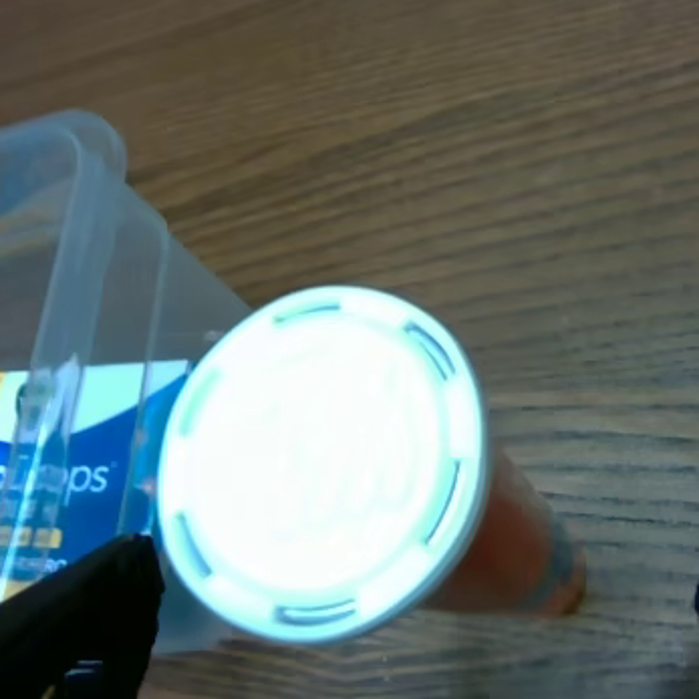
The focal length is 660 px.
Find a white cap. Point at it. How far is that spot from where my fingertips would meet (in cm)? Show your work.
Where the fingertips would meet: pixel (417, 573), depth ≈ 9.5 cm
White cap: pixel (325, 484), depth ≈ 6.1 cm
Ahead = object depth − fingertip depth = 6.1 − 9.5 = -3.4 cm
Right of the fingertips ≈ -0.8 cm
Down from the fingertips ≈ -2.1 cm
Total distance = √(ahead² + right² + down²) = √((-3.4)² + (-0.8)² + (-2.1)²) = 4.1 cm
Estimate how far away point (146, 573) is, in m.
0.093
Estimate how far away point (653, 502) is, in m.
0.177
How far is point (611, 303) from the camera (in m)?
0.203
